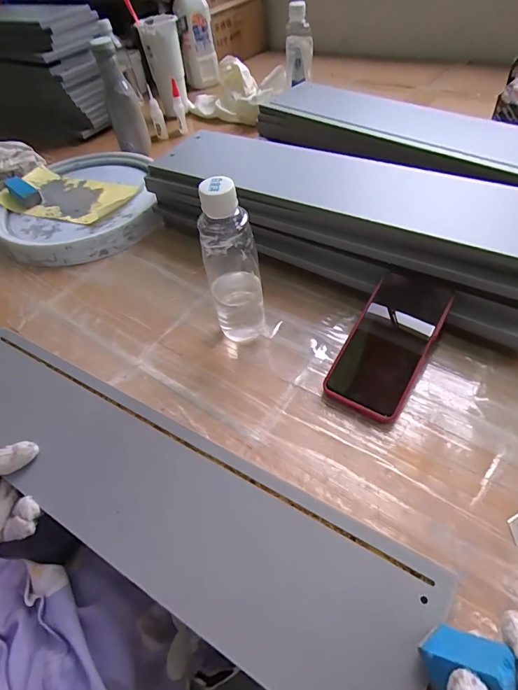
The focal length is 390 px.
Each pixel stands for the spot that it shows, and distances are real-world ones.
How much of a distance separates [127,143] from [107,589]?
767mm

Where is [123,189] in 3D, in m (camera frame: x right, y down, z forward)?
(-0.238, -0.274, 0.693)

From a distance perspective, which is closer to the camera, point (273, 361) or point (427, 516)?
point (427, 516)

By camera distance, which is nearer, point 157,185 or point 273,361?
point 273,361

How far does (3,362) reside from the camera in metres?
0.496

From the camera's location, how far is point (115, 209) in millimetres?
651

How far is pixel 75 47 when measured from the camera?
82.1cm

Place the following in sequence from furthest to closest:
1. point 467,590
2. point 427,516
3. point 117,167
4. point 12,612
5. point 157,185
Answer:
point 117,167, point 157,185, point 12,612, point 427,516, point 467,590

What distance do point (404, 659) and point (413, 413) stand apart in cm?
19.9

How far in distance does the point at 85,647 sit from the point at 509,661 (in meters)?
0.329

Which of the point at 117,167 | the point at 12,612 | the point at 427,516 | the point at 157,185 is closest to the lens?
the point at 427,516

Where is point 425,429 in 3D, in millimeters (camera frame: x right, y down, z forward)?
(162, 82, 383)

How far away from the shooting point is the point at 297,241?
51.0cm

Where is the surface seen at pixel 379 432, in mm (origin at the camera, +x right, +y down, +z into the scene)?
(118, 86, 385)

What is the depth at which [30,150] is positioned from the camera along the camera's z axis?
793 mm

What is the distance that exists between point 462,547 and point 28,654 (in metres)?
0.389

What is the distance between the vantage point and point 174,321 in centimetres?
51.2

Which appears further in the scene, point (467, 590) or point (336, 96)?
point (336, 96)

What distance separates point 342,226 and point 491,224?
229 millimetres

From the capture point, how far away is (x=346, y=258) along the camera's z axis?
19.39 inches

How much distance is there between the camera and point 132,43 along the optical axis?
3.182ft

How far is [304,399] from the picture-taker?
0.421m

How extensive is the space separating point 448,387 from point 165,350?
0.321 m
